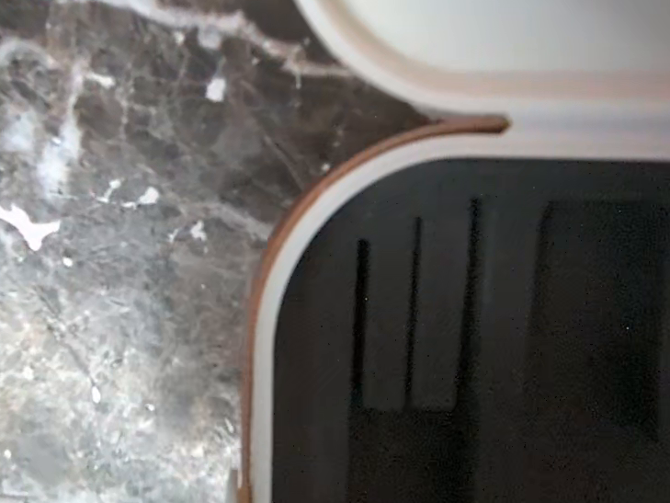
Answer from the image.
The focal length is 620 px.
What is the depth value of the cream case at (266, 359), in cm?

8.4 cm.

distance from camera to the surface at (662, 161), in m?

0.092 m.

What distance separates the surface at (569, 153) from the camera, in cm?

8.7 cm.

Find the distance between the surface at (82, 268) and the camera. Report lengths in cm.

12.7 cm.

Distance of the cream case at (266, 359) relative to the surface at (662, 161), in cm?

6.0 cm.

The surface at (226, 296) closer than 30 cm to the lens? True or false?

True.

